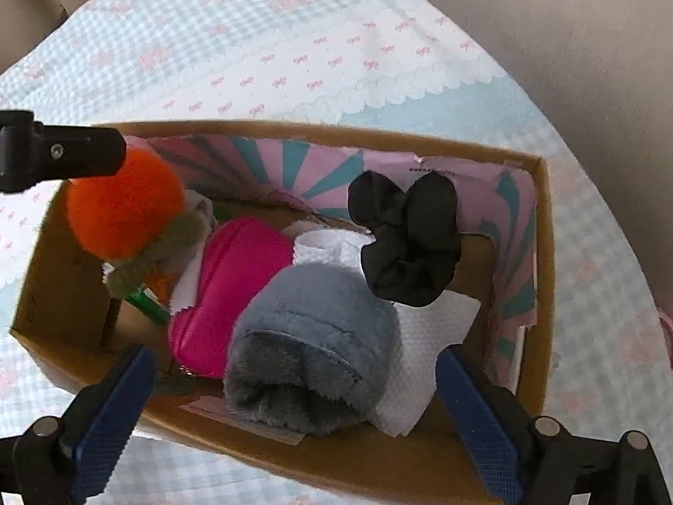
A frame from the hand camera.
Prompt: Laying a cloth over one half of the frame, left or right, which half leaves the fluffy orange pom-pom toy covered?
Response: left

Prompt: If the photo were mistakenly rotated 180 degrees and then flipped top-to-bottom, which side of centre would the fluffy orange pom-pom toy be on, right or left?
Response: right

